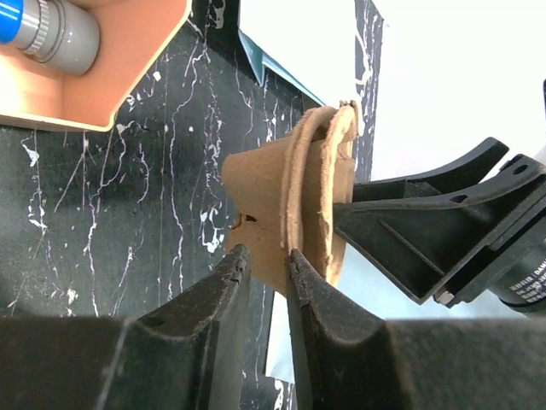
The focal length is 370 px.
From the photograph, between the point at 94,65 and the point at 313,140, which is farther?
the point at 94,65

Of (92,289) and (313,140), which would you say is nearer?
(313,140)

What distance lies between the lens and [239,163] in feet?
0.61

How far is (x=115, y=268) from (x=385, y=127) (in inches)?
27.85

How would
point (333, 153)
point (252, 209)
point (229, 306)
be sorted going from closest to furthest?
point (229, 306)
point (333, 153)
point (252, 209)

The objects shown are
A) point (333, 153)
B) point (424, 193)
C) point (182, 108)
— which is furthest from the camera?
point (182, 108)

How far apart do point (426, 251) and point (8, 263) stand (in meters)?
0.23

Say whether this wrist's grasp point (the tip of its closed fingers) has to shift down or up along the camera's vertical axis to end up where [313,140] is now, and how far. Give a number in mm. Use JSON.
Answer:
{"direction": "up", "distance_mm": 47}

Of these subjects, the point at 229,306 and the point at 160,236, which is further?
the point at 160,236

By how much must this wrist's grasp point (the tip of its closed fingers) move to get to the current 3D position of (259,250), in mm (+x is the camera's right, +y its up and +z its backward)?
(-4, -3, -32)

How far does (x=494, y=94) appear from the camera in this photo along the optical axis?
71.6cm

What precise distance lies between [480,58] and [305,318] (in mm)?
823

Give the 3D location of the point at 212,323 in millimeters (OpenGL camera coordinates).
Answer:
(-12, -23, -72)

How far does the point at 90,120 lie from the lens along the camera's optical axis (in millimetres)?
184

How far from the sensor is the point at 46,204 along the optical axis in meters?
0.20

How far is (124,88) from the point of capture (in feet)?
0.57

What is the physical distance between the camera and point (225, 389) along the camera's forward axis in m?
0.08

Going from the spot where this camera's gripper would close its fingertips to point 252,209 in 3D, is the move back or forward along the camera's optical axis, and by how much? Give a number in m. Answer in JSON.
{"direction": "forward", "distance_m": 0.033}

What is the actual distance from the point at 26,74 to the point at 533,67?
816 mm

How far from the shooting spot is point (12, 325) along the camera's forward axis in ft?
0.11

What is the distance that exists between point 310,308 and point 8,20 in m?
0.17

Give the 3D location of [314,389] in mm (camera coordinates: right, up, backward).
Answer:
(7, -32, -64)

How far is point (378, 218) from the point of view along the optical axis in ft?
0.73

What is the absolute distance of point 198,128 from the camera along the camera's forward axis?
11.77 inches

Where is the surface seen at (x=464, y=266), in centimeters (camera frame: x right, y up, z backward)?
(11.4, -3.6, -21.8)

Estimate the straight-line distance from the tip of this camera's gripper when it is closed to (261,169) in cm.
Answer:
4.3

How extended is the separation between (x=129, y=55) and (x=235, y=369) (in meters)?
0.14
